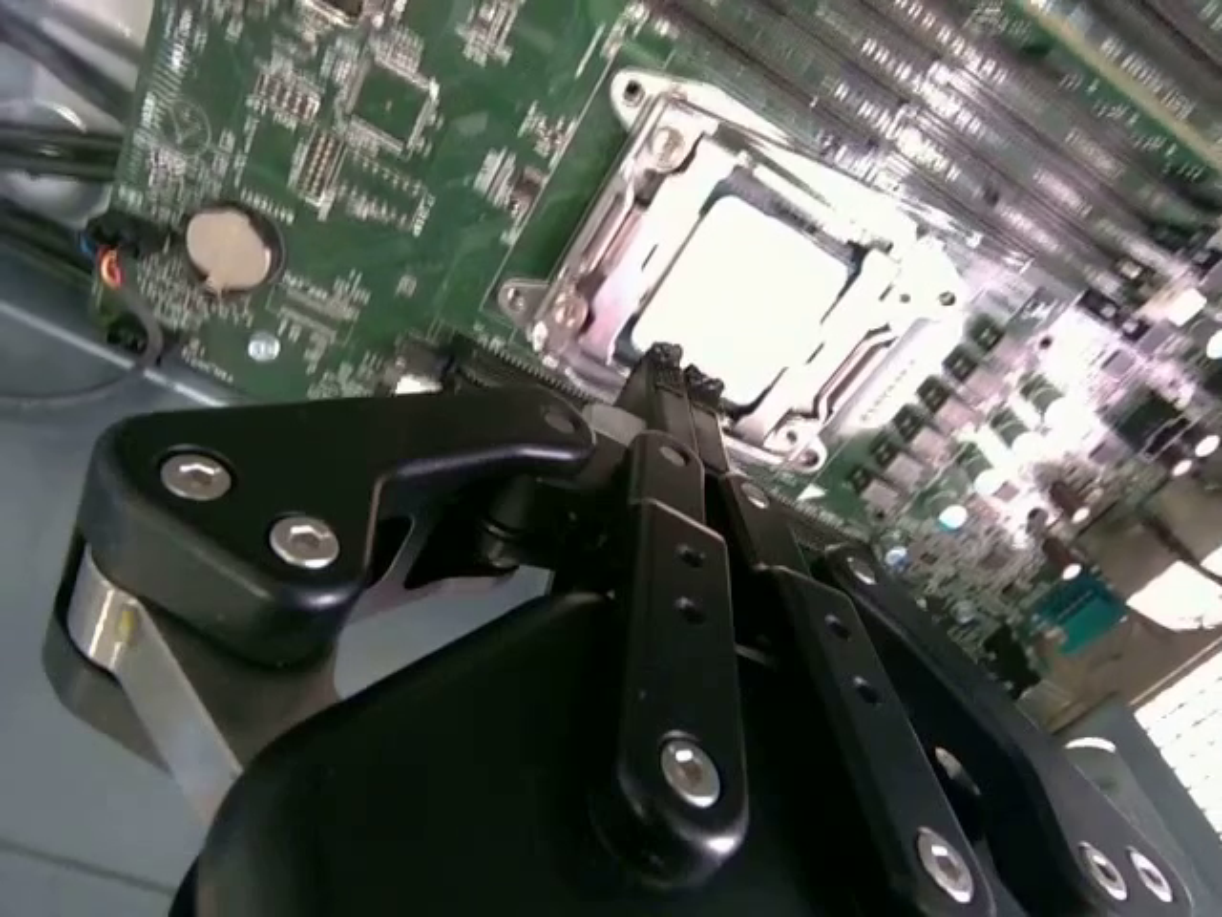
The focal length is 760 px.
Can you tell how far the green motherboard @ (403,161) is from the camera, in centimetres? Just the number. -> 17.6
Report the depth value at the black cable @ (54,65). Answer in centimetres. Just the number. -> 17.9
